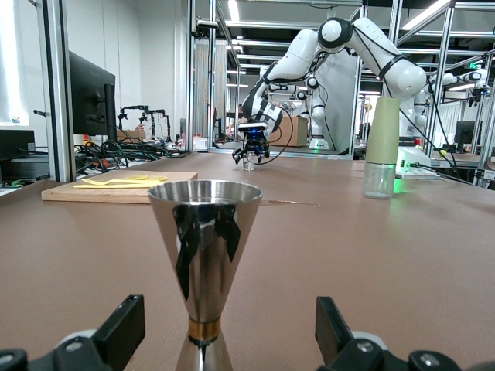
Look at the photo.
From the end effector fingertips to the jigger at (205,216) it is 7.6 cm.
